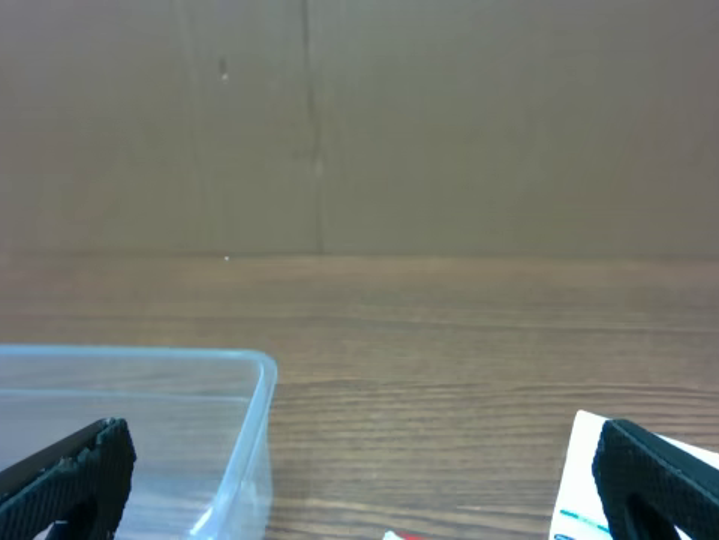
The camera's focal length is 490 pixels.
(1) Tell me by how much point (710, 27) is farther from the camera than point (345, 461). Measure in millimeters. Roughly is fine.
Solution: 150 mm
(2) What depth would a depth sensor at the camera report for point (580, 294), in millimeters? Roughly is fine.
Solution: 529 mm
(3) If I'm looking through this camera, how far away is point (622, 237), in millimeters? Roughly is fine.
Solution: 597 mm
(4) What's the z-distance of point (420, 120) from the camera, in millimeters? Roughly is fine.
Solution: 555 mm
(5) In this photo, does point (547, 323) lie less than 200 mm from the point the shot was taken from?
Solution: no
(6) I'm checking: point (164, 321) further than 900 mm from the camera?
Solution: no
